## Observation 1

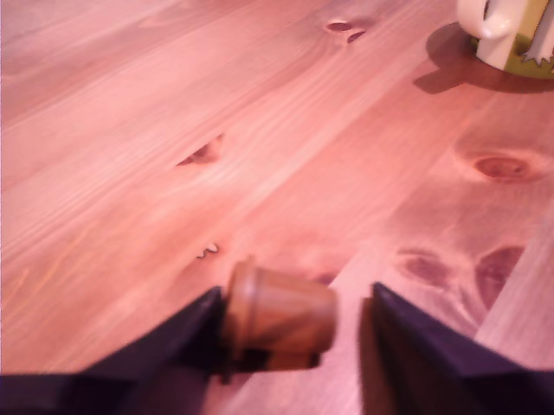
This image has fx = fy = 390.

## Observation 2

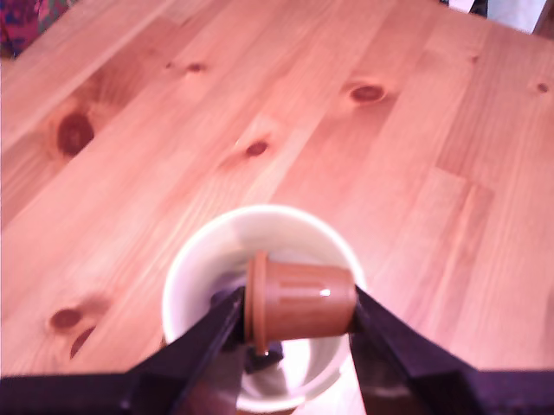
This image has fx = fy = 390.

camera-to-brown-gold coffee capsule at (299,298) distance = 10.9 centimeters
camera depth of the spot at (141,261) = 24.7 centimeters
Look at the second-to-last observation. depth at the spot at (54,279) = 14.7 centimeters
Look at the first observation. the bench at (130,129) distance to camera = 20.3 centimeters
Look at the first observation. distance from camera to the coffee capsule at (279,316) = 11.1 centimeters
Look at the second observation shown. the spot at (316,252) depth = 18.7 centimeters
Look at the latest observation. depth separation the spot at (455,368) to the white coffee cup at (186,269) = 9.3 centimeters
